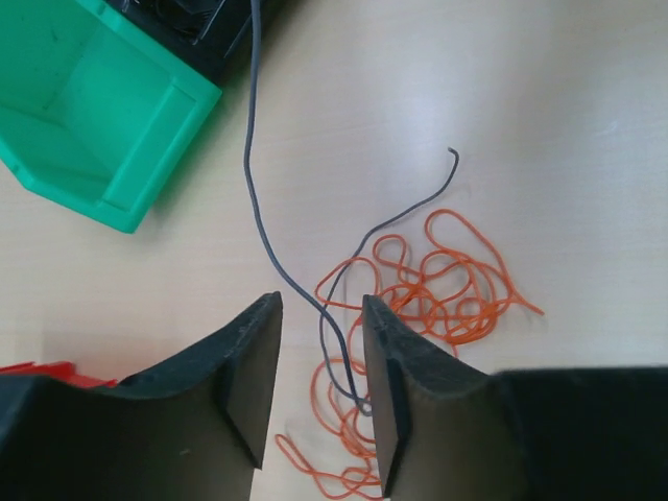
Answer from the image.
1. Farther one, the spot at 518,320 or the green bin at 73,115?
green bin at 73,115
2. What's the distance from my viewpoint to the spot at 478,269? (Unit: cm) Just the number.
22.8
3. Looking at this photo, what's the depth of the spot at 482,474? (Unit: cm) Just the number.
3.9
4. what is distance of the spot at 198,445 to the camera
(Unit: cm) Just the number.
6.3
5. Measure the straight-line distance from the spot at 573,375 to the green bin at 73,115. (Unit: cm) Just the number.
41.9
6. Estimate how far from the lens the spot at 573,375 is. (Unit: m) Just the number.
0.034
